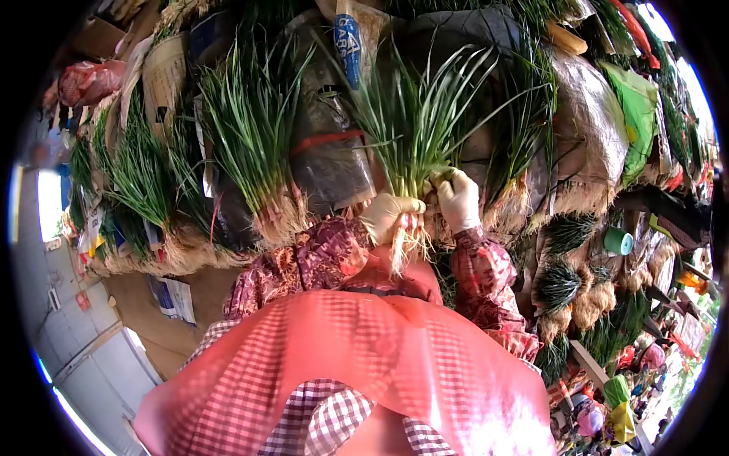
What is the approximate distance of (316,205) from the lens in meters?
0.54

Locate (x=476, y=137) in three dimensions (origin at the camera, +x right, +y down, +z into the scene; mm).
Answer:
(236, -203, 466)

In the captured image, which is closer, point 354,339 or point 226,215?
point 354,339

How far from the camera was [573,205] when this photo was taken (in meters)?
0.48

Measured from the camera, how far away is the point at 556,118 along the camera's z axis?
38.7 centimetres

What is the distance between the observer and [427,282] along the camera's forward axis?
0.52 metres

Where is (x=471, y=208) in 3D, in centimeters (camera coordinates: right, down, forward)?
(16.0, -3.0, 35.2)

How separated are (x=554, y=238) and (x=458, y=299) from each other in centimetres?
129.7

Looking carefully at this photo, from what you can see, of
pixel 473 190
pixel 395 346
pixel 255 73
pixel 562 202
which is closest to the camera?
pixel 395 346

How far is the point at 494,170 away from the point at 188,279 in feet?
6.95

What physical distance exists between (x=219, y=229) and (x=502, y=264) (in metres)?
0.71

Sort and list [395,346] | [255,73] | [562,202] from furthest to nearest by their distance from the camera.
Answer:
1. [562,202]
2. [255,73]
3. [395,346]

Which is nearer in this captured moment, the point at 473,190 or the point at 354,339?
the point at 354,339

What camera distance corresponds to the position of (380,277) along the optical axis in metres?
0.42

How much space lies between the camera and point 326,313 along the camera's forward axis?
227 mm

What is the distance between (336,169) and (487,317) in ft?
1.38

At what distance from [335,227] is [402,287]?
170 millimetres

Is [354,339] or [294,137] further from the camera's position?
[294,137]

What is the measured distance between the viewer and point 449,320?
0.25 m

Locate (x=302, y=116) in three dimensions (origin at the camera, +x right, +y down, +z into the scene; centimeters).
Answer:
(-16.0, -25.1, 47.2)

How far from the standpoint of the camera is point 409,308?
244 mm

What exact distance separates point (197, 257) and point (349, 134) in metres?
0.83

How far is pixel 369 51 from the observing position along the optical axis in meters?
0.44
